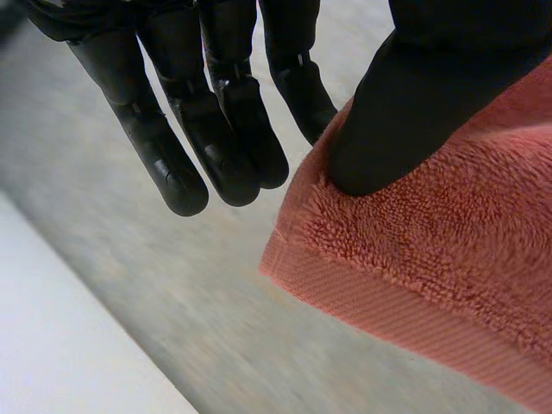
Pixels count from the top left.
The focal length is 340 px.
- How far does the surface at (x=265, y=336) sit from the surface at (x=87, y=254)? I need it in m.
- about 0.424 meters
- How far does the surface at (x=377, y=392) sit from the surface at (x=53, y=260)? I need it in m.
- about 0.676 meters
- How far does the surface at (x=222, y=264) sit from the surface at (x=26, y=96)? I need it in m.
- about 0.821 meters
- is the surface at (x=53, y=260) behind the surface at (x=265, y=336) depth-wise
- yep
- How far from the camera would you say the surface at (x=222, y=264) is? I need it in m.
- about 0.608 meters
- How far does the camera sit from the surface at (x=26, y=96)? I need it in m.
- about 0.954 meters
